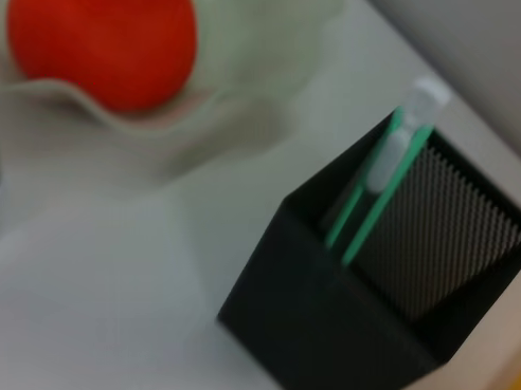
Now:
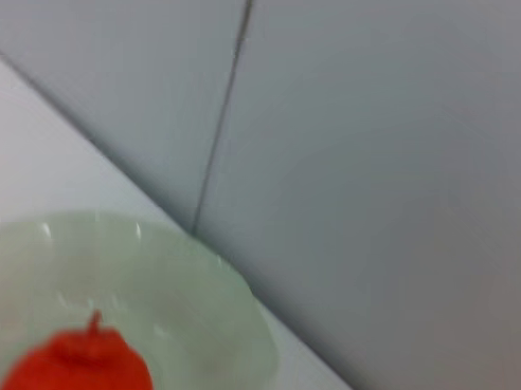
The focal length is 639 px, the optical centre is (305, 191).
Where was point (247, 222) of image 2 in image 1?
out of view
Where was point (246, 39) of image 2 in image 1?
out of view
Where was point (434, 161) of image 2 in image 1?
out of view
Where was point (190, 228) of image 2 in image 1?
out of view
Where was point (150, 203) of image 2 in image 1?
out of view
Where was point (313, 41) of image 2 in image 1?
out of view
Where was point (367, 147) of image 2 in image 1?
out of view
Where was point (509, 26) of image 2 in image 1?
out of view
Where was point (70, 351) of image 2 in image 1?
out of view
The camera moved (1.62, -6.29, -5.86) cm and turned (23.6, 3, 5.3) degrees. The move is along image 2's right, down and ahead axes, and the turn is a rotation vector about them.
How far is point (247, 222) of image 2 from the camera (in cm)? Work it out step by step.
Same point in image 1: out of view, so can't triangulate
Depth by eye ≈ 54.3 cm
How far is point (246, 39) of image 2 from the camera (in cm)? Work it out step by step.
Same point in image 1: out of view, so can't triangulate
Depth by eye ≈ 48.3 cm
